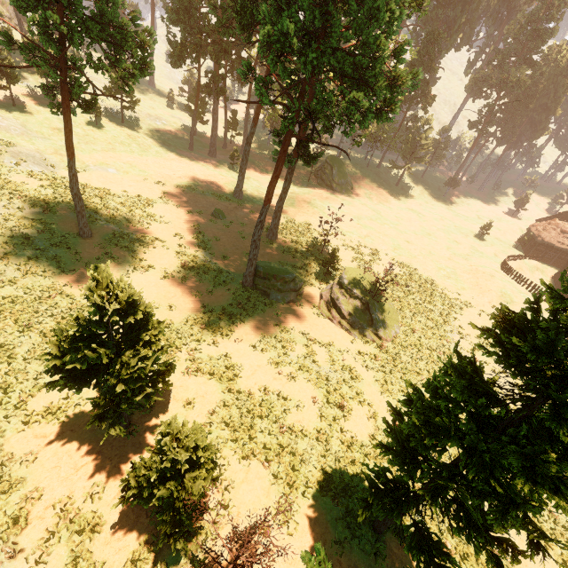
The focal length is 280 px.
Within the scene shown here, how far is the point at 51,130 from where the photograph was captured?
33.0 metres

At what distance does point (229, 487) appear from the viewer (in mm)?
12414

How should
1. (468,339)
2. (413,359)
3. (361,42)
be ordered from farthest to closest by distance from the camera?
(468,339) > (413,359) > (361,42)

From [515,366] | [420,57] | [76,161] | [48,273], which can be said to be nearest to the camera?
[515,366]

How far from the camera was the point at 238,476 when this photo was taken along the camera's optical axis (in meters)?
12.8

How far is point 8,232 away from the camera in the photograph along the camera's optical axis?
19984 millimetres

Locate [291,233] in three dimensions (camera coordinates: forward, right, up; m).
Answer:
(35.78, 0.95, 6.32)

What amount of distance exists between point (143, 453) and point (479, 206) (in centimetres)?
7925

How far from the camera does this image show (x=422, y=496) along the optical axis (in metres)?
10.4

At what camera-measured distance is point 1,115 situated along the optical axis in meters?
29.9

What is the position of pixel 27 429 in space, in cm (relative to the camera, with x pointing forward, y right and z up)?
(1297, -1169, -667)

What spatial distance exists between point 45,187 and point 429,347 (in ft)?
122

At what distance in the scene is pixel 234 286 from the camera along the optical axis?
2538 cm

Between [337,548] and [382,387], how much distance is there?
35.7 ft

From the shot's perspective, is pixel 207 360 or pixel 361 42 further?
pixel 207 360

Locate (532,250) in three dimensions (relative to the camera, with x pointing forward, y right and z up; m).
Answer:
(50.00, 43.83, 5.86)

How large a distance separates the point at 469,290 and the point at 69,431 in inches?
1576

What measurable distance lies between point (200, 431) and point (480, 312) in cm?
3316

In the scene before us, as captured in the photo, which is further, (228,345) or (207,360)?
(228,345)

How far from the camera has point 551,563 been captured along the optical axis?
14.0 m

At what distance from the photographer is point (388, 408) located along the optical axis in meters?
19.5

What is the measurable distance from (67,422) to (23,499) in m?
3.20

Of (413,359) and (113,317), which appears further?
(413,359)
